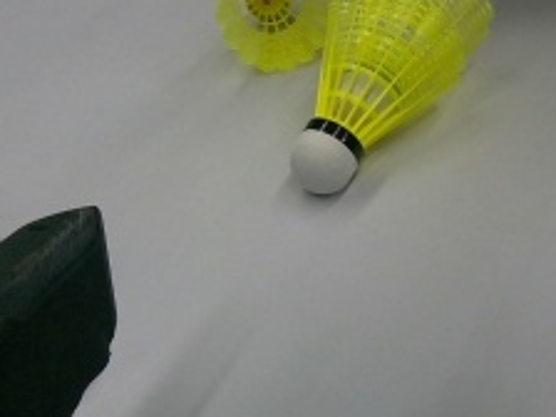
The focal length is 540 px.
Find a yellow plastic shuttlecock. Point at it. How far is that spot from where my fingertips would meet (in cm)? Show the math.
Where the fingertips would meet: at (361, 265), depth ≈ 11.2 cm
Yellow plastic shuttlecock: at (410, 18), depth ≈ 22.0 cm
Forward = object depth - fingertip depth = 22.0 - 11.2 = 10.8 cm
Right of the fingertips ≈ 3.0 cm
Down from the fingertips ≈ -9.9 cm
Distance = √(forward² + right² + down²) = √(10.8² + 3.0² + (-9.9)²) = 15.0 cm
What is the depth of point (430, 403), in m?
0.159
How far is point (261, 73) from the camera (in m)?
0.300
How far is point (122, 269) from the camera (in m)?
0.213
